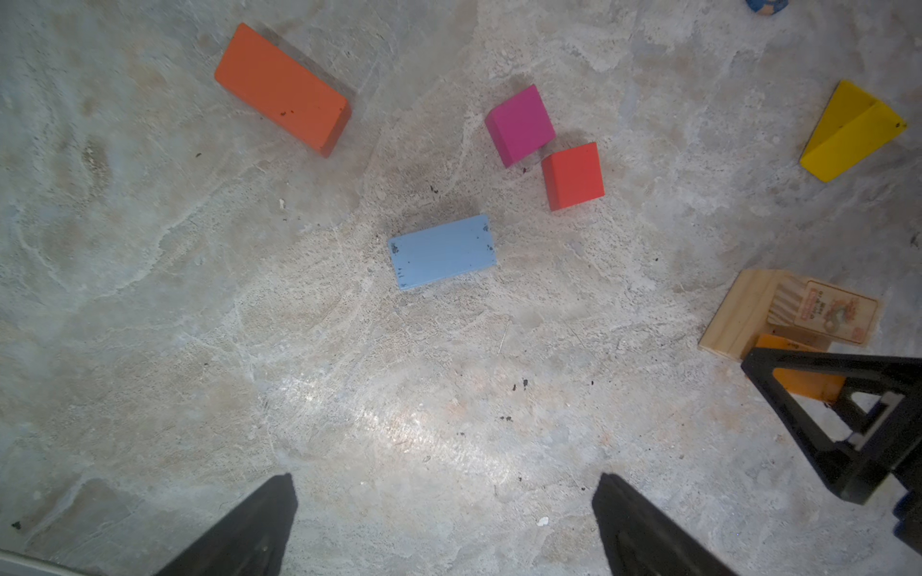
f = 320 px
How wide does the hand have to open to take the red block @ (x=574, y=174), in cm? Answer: 3 centimeters
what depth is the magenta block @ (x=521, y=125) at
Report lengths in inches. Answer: 7 inches
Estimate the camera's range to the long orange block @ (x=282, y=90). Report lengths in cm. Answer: 17 centimeters
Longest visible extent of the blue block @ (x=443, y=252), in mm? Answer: 60 millimeters
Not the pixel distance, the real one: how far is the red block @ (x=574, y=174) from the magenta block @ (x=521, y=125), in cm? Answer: 4 centimeters
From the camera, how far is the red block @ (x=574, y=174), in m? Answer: 0.19 meters
